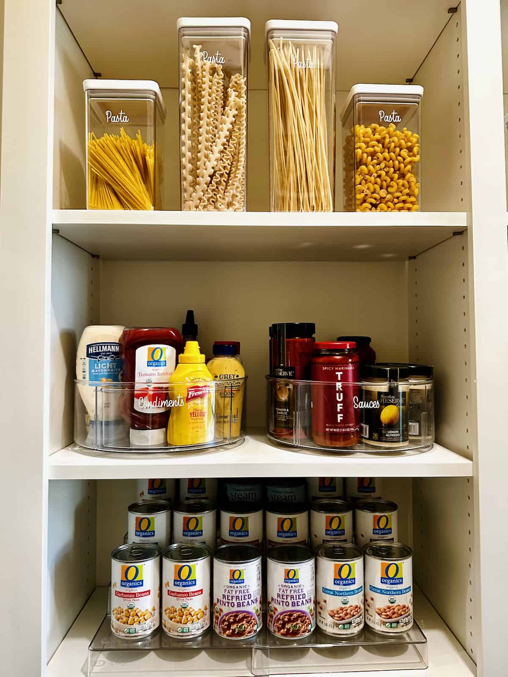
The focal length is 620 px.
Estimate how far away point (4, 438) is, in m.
0.841
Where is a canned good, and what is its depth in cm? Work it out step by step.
Location: (135, 590)
Opposite edges: (133, 637), (137, 543)
Size in pixels = sqrt((137 - 133)**2 + (637 - 543)**2) = 94 px
True size ~ 13.6 cm
Depth = focal length * true size / size in pixels = 620 * 13.6 / 94 = 89.7 cm
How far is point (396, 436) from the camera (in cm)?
90.5
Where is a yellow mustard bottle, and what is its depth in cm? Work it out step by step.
Location: (190, 400)
Opposite edges: (190, 443), (193, 340)
Size in pixels = sqrt((193 - 190)**2 + (443 - 340)**2) = 103 px
True size ~ 15.1 cm
Depth = focal length * true size / size in pixels = 620 * 15.1 / 103 = 90.9 cm
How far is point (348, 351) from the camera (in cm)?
92.5
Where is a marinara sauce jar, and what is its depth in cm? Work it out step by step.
Location: (335, 394)
Opposite edges: (335, 341), (336, 445)
Size in pixels = sqrt((336 - 335)**2 + (445 - 341)**2) = 104 px
True size ~ 15.3 cm
Depth = focal length * true size / size in pixels = 620 * 15.3 / 104 = 91.2 cm
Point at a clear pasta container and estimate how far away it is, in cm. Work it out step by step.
Location: (301, 114)
Opposite edges: (300, 21), (303, 210)
Size in pixels = sqrt((303 - 300)**2 + (210 - 21)**2) = 189 px
True size ~ 28.3 cm
Depth = focal length * true size / size in pixels = 620 * 28.3 / 189 = 92.8 cm
